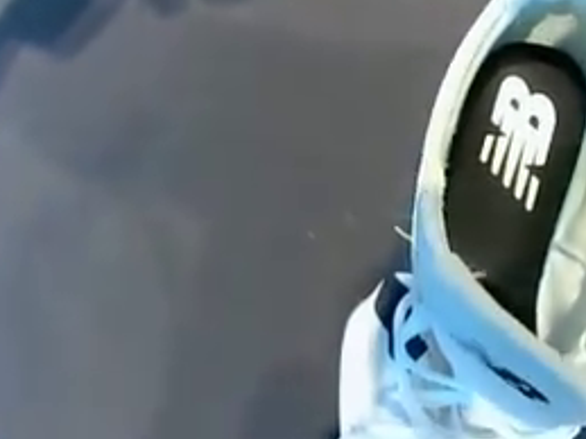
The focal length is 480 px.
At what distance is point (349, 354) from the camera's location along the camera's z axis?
22.2cm

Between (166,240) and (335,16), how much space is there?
6.47 inches

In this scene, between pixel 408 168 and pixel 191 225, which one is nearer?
pixel 408 168

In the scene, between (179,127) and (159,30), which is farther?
(159,30)

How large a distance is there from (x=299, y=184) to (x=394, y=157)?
0.174ft

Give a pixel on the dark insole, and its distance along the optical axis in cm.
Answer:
(512, 166), 19.2 cm

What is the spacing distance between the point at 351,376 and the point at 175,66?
0.225 m

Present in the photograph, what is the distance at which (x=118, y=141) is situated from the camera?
30.4 centimetres

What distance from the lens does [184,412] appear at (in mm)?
254

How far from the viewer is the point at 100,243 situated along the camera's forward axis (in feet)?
0.956

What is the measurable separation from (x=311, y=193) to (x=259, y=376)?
0.328 ft

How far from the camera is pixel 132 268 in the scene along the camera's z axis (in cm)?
28.0

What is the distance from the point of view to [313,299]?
0.246 meters

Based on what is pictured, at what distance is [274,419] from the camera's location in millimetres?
238

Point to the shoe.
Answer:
(474, 412)

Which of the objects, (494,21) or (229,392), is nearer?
(494,21)

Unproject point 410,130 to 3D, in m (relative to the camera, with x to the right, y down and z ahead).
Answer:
(0.061, -0.049, 0.252)

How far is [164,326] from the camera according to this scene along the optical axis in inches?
10.50

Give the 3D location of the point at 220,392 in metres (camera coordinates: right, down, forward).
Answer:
(-0.044, 0.090, 0.249)
